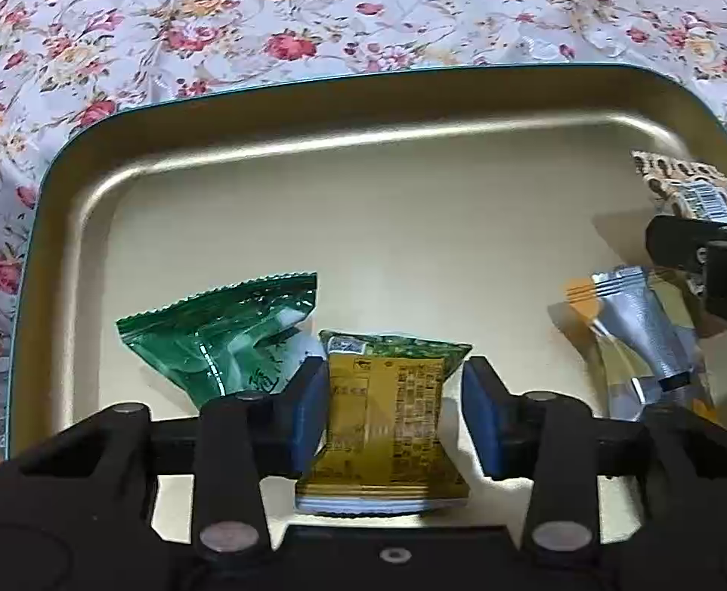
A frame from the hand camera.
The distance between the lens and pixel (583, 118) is 25.7 cm.
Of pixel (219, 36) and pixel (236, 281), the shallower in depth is pixel (236, 281).
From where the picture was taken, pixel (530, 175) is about 24.3 cm away.
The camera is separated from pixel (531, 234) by 22.9 cm.
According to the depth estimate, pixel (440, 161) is 24.6 cm from the camera.
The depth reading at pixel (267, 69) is 25.0 cm.
